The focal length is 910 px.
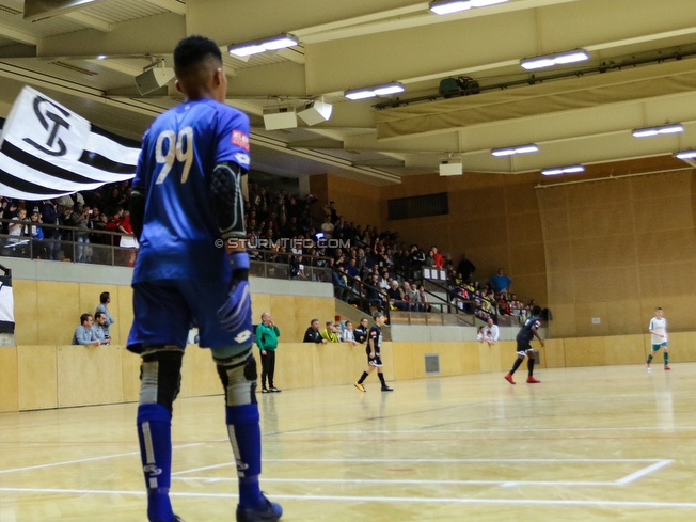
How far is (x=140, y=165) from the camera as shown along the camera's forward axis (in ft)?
13.0

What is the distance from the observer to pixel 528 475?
4.70 m

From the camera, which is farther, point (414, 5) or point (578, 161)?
point (578, 161)

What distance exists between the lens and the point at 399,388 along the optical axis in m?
21.4

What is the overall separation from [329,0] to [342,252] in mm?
17147

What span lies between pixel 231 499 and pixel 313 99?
59.1 ft

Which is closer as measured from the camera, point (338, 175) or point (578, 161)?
point (578, 161)

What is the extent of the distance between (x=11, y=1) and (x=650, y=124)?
60.4 ft

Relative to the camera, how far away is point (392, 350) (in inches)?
1189

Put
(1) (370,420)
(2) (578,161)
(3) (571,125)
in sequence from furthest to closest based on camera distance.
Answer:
(2) (578,161), (3) (571,125), (1) (370,420)

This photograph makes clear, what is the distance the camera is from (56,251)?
20.3 m

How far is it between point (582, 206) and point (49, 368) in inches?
1112

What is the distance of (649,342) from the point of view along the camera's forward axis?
124ft

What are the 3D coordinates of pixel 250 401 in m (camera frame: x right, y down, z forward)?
(-0.41, 0.60, 3.83)

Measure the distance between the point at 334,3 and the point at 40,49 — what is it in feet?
24.8

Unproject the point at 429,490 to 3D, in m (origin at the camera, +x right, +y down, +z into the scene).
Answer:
(0.38, 1.08, 4.31)

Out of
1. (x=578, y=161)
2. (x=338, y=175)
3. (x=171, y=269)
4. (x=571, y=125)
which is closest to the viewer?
(x=171, y=269)

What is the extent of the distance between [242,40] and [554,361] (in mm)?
26169

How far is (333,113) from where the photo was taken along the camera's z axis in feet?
86.3

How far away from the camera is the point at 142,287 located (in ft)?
12.1

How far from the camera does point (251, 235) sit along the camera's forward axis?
27.8 m

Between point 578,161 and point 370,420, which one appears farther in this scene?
point 578,161

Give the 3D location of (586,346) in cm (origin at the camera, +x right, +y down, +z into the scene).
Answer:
(1002, 359, 3907)
